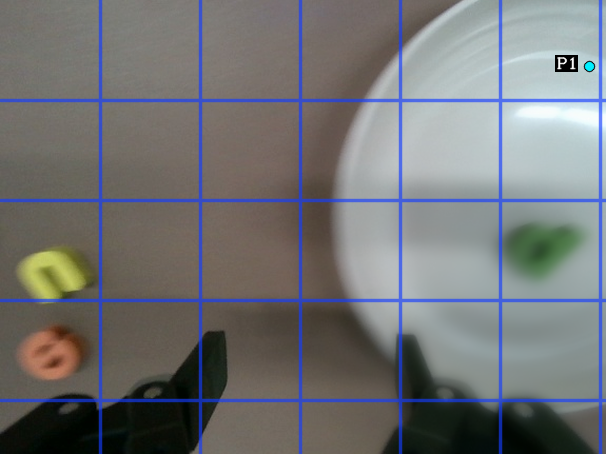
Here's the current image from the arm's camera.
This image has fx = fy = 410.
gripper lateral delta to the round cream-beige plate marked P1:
Right by 4.8in.
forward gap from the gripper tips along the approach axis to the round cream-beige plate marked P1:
1.2in.
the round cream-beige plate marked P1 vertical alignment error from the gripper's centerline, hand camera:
Up by 4.7in.
